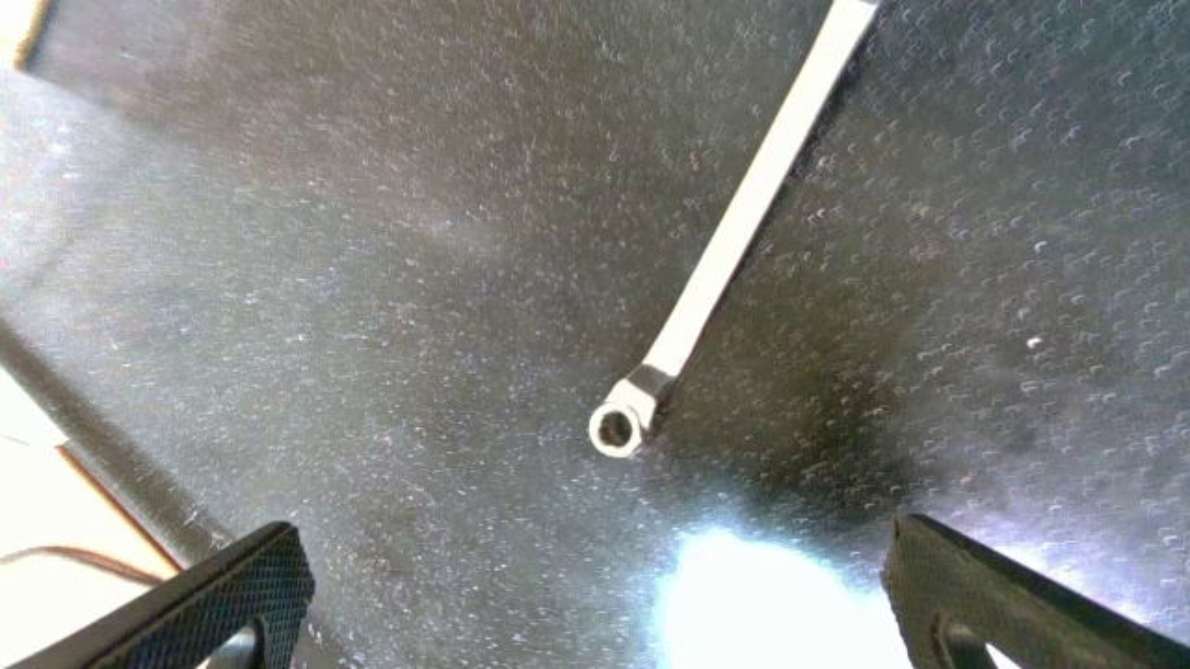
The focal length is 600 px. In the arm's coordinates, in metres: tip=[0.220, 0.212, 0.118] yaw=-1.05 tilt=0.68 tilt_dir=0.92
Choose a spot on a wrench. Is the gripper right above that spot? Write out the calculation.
Wrench: at (735, 235)
Where the gripper would land: (704, 494)
Error right in the image: about 0.012 m
Error up in the image: about 0.087 m
Image right, in the arm's axes = (cos(yaw), sin(yaw)) = (cos(-1.05), sin(-1.05)) = (0.498, -0.867)
Image up, in the arm's axes = (-sin(yaw), cos(yaw)) = (0.867, 0.498)
Move = error right * image right + error up * image up = 0.012 * (0.498, -0.867) + 0.087 * (0.867, 0.498) = (0.081, 0.033) m
Target = tip + move = (0.220, 0.212) + (0.081, 0.033) = (0.301, 0.245) m
Distance to move = sqrt(0.081^2 + 0.033^2) = 0.087 m
Lined up (within 0.02 m)? 0.087 >= 0.02, so no
